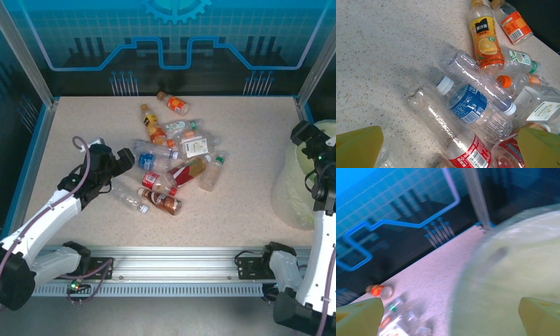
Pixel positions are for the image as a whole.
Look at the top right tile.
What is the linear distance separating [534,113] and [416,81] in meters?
0.269

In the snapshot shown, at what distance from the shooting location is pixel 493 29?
31.6cm

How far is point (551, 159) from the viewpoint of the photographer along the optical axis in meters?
0.062

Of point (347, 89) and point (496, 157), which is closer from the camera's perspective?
point (347, 89)

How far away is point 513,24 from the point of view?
0.395 m

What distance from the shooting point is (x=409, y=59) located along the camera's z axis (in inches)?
10.50

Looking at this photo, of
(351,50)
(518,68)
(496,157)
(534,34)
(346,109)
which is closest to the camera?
(346,109)

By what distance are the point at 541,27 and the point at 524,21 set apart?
17.9 cm

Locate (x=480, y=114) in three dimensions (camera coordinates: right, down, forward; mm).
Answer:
(55, 53, 233)

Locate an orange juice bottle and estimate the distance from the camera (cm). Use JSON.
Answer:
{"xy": [485, 42], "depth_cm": 30.3}

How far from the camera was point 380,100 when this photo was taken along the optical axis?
22.3cm

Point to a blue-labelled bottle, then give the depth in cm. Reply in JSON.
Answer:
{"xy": [469, 103], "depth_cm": 22.7}

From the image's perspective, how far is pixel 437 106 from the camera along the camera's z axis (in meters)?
0.214

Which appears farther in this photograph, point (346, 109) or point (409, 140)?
point (409, 140)

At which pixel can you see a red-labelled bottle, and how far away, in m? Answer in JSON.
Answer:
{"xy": [471, 155], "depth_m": 0.202}

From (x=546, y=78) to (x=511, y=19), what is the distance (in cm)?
25.4

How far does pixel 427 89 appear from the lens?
8.77 inches

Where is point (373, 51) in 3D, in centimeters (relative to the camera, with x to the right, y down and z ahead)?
(-13.2, -5.7, 24.0)

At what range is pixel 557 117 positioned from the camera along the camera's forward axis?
1.453 ft

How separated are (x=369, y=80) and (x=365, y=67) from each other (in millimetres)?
23
